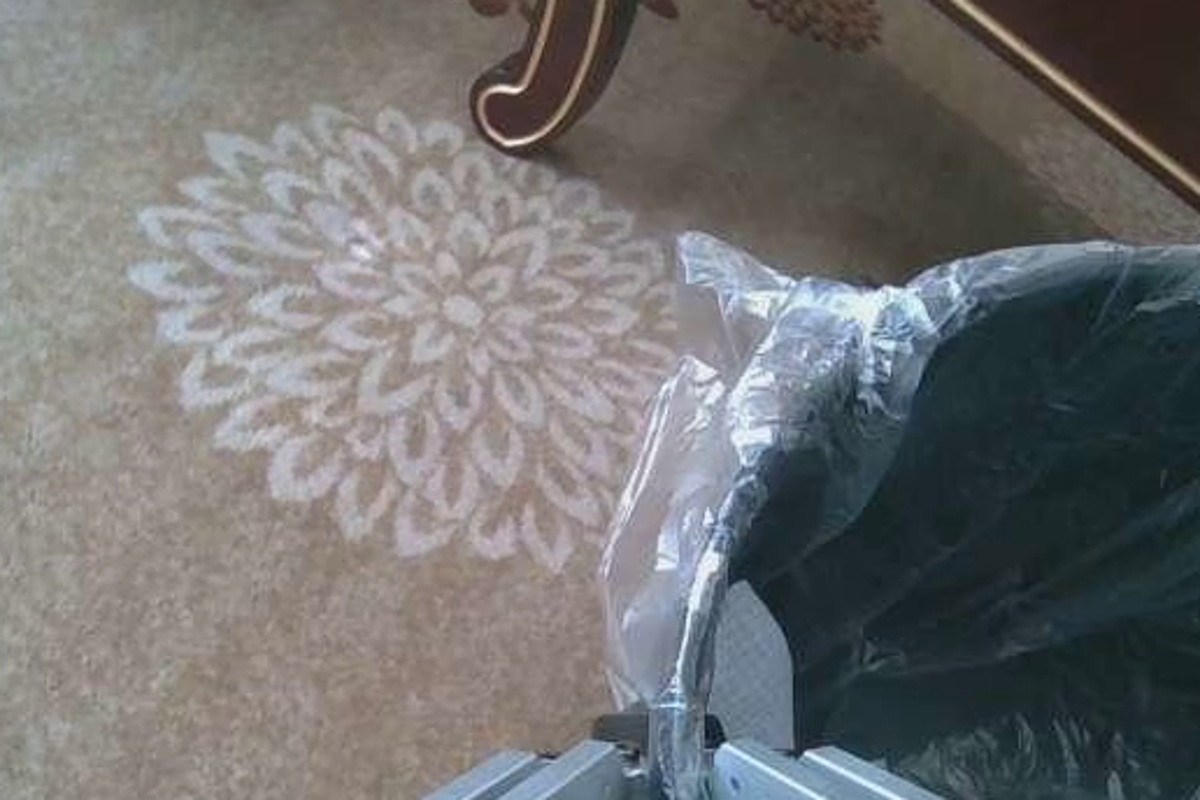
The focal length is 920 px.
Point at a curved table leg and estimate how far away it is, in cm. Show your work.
Position in the image: (543, 89)
Endpoints: (533, 26), (612, 71)
Apparent size = √((612 − 533)² + (71 − 26)²) = 91 px
Real size ≈ 7.2 cm
Depth = focal length × real size / apparent size = 920 × 7.2 / 91 = 72.8 cm
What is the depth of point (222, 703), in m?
0.507
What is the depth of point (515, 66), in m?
0.771
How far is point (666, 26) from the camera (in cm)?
104.0
